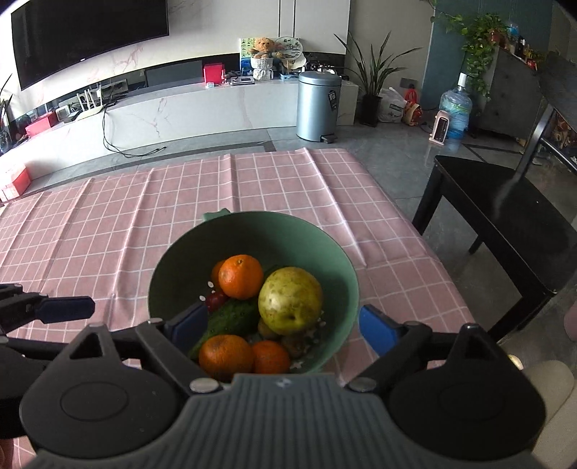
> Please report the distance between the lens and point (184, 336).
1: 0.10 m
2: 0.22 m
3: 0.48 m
1
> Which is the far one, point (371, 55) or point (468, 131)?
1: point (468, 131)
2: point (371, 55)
1
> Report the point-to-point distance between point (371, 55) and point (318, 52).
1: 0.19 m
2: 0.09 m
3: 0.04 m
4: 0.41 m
4
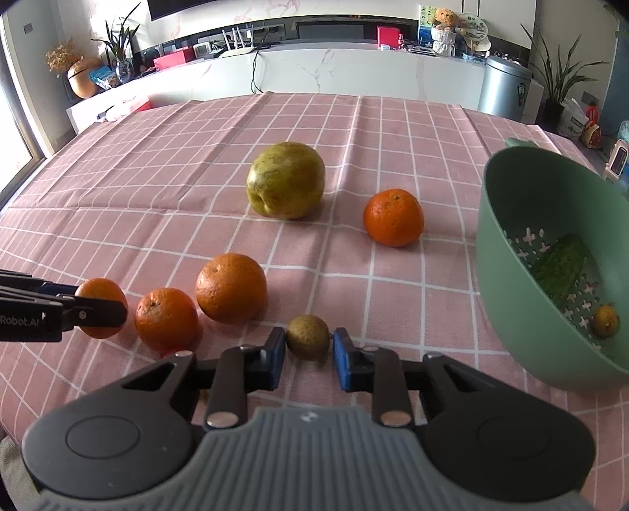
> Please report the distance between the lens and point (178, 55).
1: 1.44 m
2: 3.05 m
1
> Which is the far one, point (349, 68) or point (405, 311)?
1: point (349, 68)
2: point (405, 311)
1
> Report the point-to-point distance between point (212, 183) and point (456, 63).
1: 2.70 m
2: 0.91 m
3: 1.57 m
3
